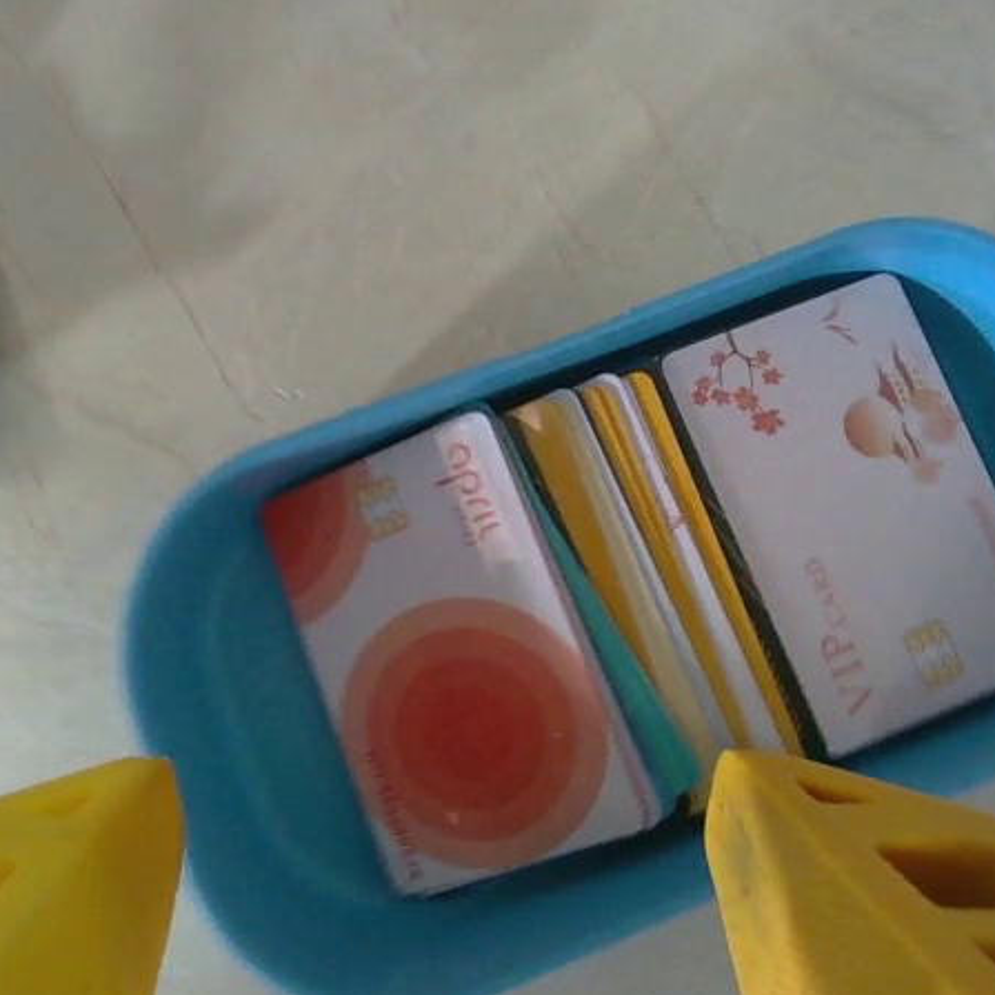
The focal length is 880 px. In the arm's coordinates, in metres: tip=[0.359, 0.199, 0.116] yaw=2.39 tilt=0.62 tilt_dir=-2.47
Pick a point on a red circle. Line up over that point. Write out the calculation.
Red circle: pixel (465, 678)
Spot straight below the gripper: (403, 718)
Gap right in the picture: about 0.012 m
Gap up in the picture: about 0.008 m
Picture right, in the arm's axes = (cos(yaw), sin(yaw)) = (cos(2.39), sin(2.39)) = (-0.731, 0.683)
Picture up, in the arm's axes = (-sin(yaw), cos(yaw)) = (-0.683, -0.731)
Move = gap right * picture right + gap up * picture up = 0.012 * (-0.731, 0.683) + 0.008 * (-0.683, -0.731) = (-0.014, 0.002) m
Goal = tip + move = (0.359, 0.199) + (-0.014, 0.002) = (0.345, 0.201) m
Distance to move = sqrt((-0.014)^2 + 0.002^2) = 0.014 m
Already lined up (within 0.02 m)? 0.014 < 0.02, so yes
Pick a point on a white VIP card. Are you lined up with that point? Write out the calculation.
White VIP card: pixel (862, 520)
Spot straight below the gripper: (403, 718)
Gap right in the picture: about 0.090 m
Gap up in the picture: about 0.038 m
Picture right, in the arm's axes = (cos(yaw), sin(yaw)) = (cos(2.39), sin(2.39)) = (-0.731, 0.683)
Picture up, in the arm's axes = (-sin(yaw), cos(yaw)) = (-0.683, -0.731)
Move = gap right * picture right + gap up * picture up = 0.090 * (-0.731, 0.683) + 0.038 * (-0.683, -0.731) = (-0.092, 0.034) m
Goal = tip + move = (0.359, 0.199) + (-0.092, 0.034) = (0.267, 0.233) m
Distance to move = sqrt((-0.092)^2 + 0.034^2) = 0.098 m
Lined up (within 0.02 m)? 0.098 >= 0.02, so no
